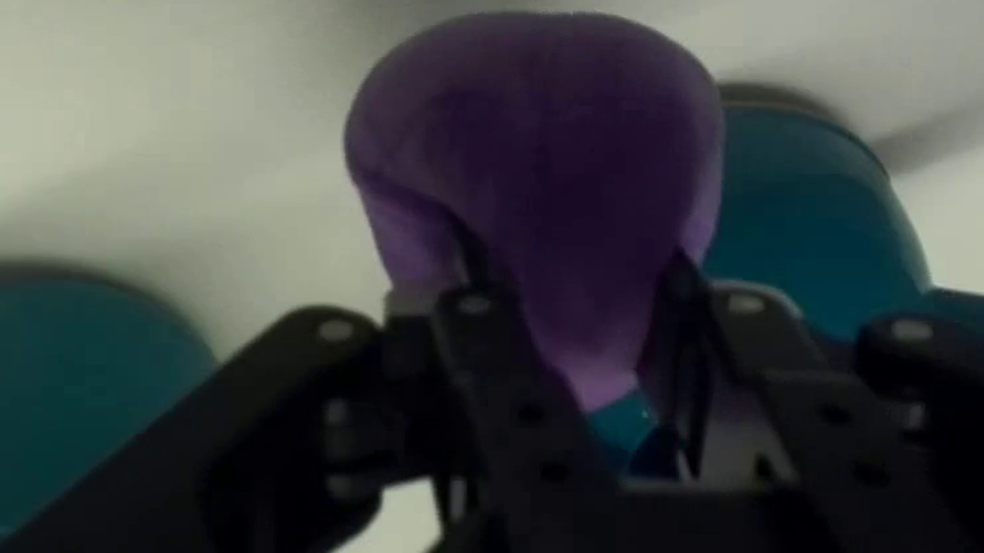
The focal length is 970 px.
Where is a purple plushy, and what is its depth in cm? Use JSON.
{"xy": [535, 117], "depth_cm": 15.0}
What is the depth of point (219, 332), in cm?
29.0
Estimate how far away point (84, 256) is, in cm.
26.2
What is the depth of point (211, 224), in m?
0.263
